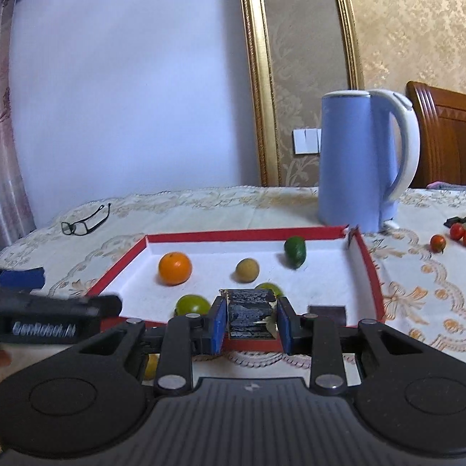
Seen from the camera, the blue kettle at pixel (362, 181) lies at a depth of 39.1 cm.
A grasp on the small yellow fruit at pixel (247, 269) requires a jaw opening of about 2.9 cm.
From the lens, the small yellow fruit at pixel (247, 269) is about 32.0 cm away.
